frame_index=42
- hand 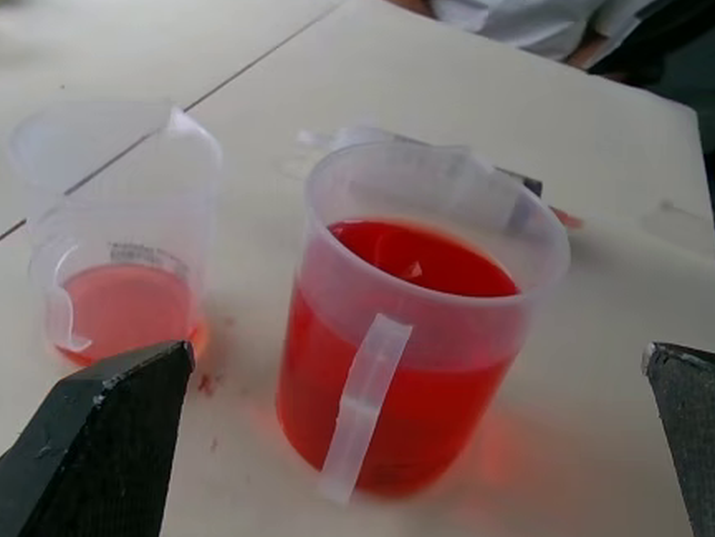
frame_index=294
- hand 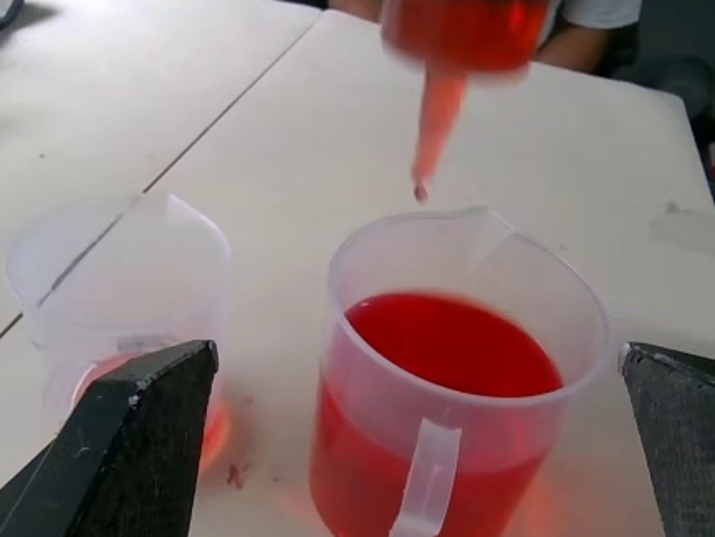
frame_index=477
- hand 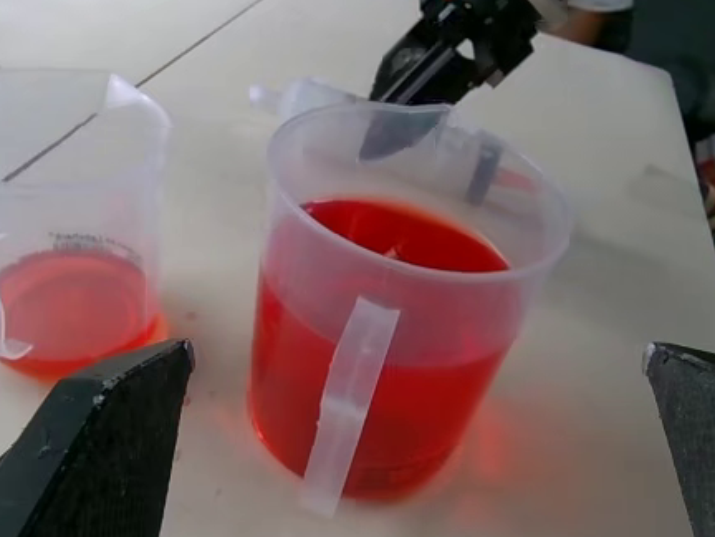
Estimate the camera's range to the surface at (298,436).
Roughly 211 millimeters.
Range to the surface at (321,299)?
Roughly 173 millimeters.
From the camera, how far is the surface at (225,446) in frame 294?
Roughly 270 millimeters.
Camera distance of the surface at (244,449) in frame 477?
Roughly 229 millimeters.
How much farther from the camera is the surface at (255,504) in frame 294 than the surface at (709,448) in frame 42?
169 millimeters.
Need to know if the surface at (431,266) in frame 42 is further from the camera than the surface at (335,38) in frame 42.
No.
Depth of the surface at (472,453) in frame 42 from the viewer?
Roughly 272 millimeters.
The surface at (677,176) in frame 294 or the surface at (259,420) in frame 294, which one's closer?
The surface at (259,420) in frame 294.
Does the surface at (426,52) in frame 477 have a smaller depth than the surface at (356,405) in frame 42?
No.
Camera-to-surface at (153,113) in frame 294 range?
Roughly 482 millimeters.
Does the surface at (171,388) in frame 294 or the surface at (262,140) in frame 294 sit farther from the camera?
The surface at (262,140) in frame 294.
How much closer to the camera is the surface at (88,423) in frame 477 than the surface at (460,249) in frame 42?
172 millimeters.
